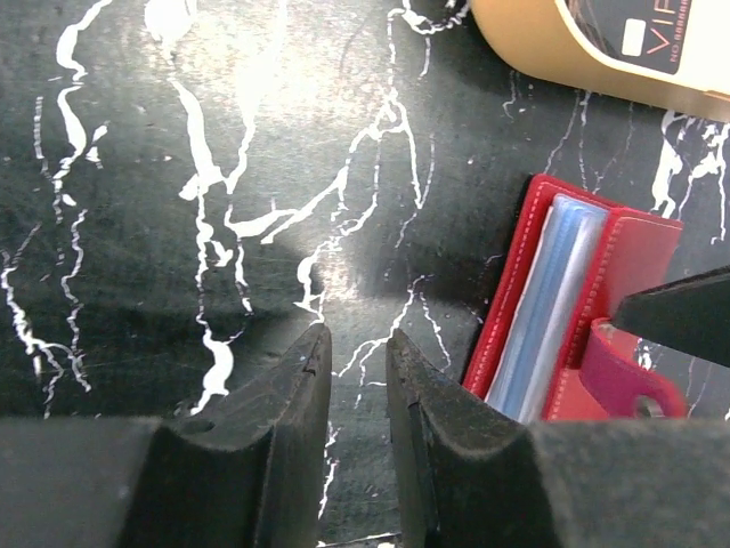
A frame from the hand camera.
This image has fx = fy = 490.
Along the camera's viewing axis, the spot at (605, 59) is 6 in out.
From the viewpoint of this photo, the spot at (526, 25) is 6 in away.
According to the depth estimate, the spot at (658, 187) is 9 in from the camera.
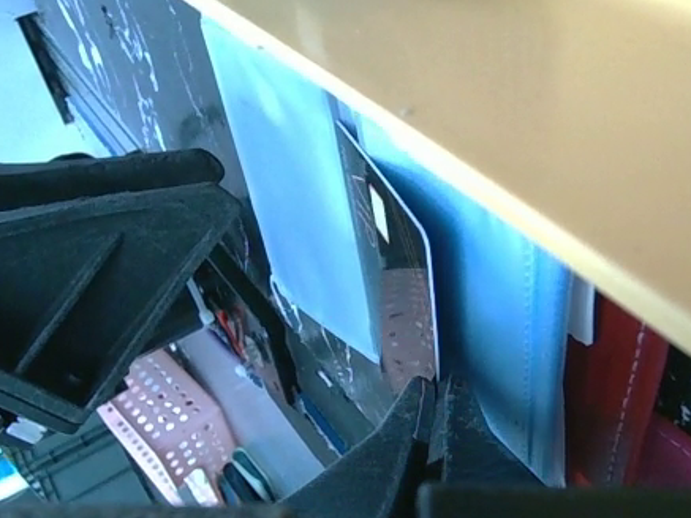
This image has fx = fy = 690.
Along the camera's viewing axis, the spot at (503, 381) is 5 in out.
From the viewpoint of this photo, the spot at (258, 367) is 17 in away.
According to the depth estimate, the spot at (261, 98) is 7 in from the camera.
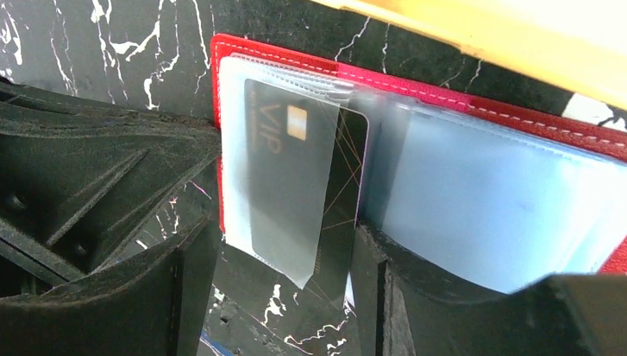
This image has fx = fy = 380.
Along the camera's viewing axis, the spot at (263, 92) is 5 in out.
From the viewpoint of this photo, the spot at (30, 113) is 5 in away.
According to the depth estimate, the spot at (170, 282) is 4 in from the camera.
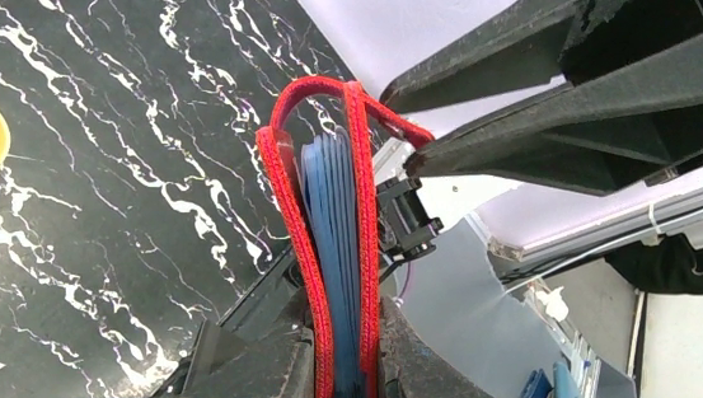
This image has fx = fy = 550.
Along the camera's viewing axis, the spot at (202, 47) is 25 in out.
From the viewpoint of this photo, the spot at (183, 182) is 22 in away.
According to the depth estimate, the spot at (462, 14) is 29 in from the camera.
